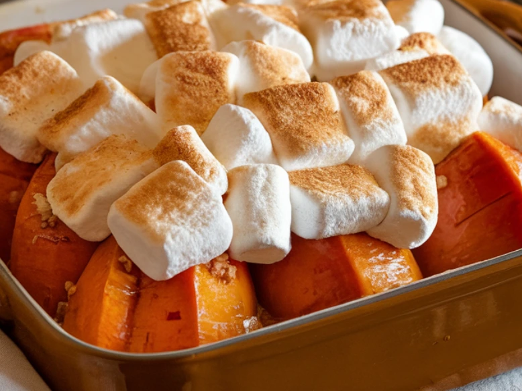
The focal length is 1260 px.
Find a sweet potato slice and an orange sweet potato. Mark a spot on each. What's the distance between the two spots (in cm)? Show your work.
Sweet potato slice: at (495, 206), depth ~ 44.6 cm
Orange sweet potato: at (158, 304), depth ~ 40.7 cm
Gap across the image ~ 11.9 cm
Depth gap = 44.6 - 40.7 = 3.9 cm
Total distance = sqrt(gap across the image**2 + depth gap**2) = sqrt(11.9**2 + 3.9**2) = 12.5 cm
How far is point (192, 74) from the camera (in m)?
0.448
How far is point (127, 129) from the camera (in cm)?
44.3
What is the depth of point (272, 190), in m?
0.414
